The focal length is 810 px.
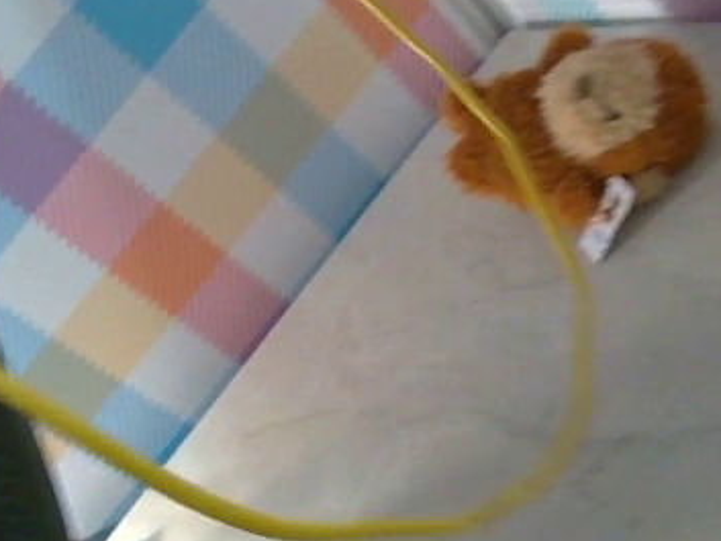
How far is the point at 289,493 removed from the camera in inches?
25.33

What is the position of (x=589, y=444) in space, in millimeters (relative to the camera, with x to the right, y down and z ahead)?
(134, 102, 466)

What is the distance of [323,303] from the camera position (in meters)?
0.795

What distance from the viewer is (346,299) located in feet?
2.528

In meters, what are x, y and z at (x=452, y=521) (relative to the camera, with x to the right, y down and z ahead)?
(0.058, 0.160, 0.502)

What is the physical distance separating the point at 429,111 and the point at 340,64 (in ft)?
0.393

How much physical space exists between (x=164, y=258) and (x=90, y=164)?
0.386 feet

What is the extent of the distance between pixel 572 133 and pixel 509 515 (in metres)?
0.253

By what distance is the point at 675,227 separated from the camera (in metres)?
0.526

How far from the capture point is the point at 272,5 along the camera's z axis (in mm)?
809

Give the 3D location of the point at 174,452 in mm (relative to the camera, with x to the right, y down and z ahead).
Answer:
(-207, 202, 881)

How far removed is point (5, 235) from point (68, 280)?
0.237 ft

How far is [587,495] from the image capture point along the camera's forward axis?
0.446m

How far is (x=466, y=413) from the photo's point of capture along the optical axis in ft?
1.817

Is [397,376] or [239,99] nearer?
[397,376]

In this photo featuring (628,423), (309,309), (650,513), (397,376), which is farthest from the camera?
(309,309)

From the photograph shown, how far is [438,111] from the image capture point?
915 millimetres

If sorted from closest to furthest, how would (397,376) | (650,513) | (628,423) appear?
(650,513) → (628,423) → (397,376)

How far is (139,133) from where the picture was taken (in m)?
0.785

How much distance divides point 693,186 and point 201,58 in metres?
0.479

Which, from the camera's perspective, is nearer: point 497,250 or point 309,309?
point 497,250

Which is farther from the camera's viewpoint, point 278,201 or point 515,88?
point 278,201

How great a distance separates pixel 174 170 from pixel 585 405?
48.9 cm
